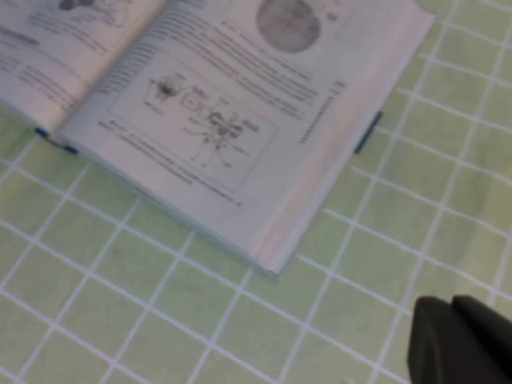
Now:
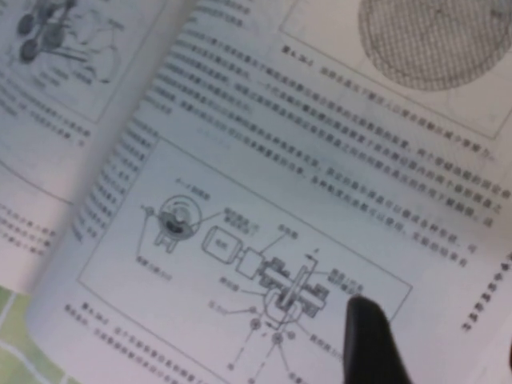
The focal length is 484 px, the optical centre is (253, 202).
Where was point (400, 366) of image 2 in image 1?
on the gripper
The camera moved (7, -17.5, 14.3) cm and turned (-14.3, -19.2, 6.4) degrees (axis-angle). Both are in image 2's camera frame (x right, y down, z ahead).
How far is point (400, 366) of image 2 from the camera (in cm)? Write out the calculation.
Match in image 1: it moves with the camera, so can't triangulate
Estimated depth ~ 8.4 cm
